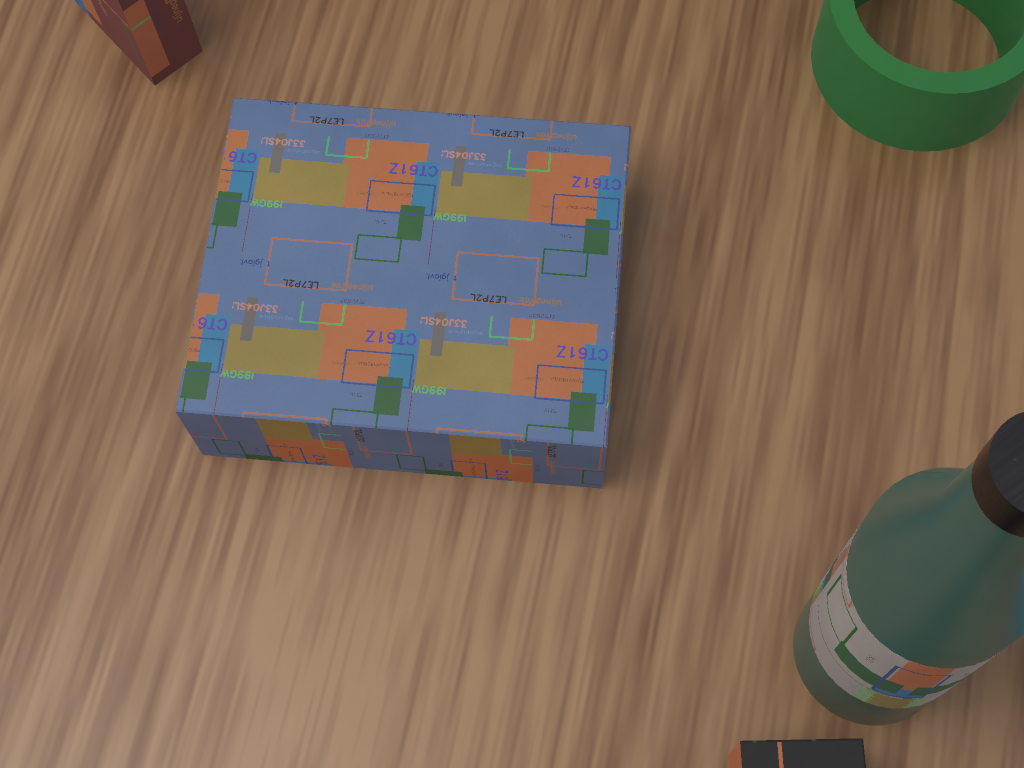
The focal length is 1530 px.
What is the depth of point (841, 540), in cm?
62.3
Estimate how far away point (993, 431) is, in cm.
63.9
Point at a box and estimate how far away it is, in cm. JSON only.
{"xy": [410, 293], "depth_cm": 60.8}
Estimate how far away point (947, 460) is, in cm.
63.5
